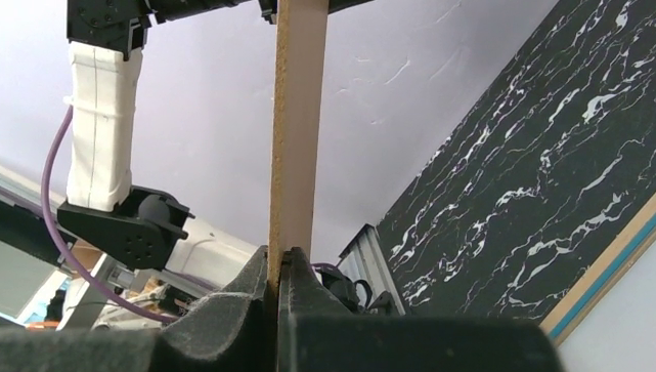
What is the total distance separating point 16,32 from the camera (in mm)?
701

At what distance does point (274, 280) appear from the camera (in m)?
0.108

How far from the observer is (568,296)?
418 mm

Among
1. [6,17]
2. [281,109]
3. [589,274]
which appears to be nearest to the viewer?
[281,109]

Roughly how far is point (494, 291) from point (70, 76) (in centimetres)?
73.8

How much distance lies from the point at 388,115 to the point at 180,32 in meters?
0.384

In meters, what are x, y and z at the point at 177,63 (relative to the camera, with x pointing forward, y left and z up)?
(0.742, 0.255, 0.208)

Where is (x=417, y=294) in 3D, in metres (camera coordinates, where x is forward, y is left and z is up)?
(0.670, -0.132, -0.163)

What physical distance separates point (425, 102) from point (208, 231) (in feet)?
1.541

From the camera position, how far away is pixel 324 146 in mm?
824

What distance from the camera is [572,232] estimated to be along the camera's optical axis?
1.583ft

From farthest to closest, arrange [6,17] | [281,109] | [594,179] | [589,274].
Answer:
[6,17]
[594,179]
[589,274]
[281,109]

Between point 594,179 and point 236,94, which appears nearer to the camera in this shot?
point 594,179

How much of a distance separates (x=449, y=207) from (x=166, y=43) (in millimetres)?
531

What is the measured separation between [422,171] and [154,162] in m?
0.499

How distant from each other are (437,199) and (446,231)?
8.3 centimetres

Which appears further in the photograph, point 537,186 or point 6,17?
point 6,17

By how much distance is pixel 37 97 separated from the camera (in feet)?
2.431

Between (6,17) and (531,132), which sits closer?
(531,132)

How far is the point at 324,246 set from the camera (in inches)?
35.91

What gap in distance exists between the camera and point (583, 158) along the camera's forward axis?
0.525 metres

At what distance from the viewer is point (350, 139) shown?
0.826 metres

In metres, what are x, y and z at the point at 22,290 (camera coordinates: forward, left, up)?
(2.783, 2.036, -0.693)
